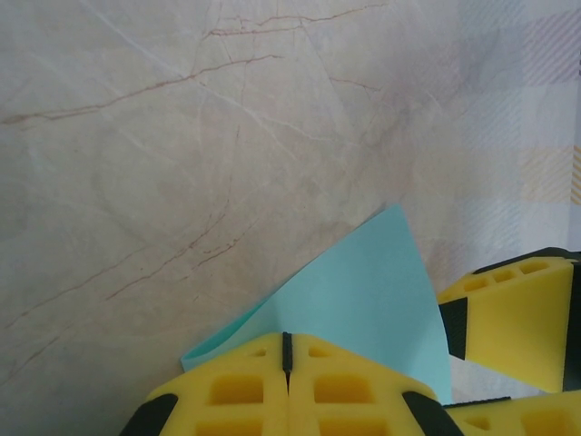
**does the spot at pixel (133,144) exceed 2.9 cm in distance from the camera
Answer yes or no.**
yes

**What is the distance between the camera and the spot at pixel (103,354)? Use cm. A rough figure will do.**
The spot at pixel (103,354) sits about 6 cm away.

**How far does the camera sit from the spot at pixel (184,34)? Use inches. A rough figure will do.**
Looks like 3 in.

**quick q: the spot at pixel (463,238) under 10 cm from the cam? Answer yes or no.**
no

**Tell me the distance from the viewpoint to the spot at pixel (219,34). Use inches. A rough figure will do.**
Its depth is about 3 in.

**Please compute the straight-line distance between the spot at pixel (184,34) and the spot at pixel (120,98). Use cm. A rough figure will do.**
I'd say 2 cm.

